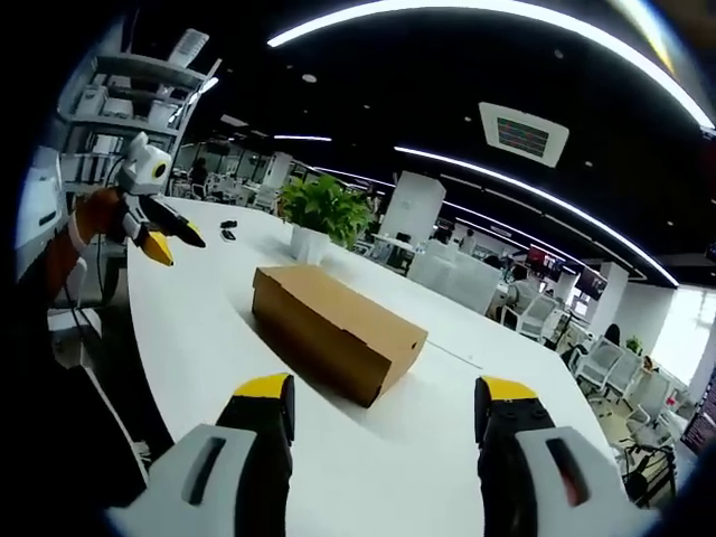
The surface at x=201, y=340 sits 28 centimetres from the camera.
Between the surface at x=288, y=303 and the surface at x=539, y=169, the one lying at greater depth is the surface at x=539, y=169.
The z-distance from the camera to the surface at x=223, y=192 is 448 centimetres.
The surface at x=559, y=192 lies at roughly 316 centimetres from the camera.
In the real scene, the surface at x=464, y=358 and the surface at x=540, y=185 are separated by 439 centimetres, point to point.
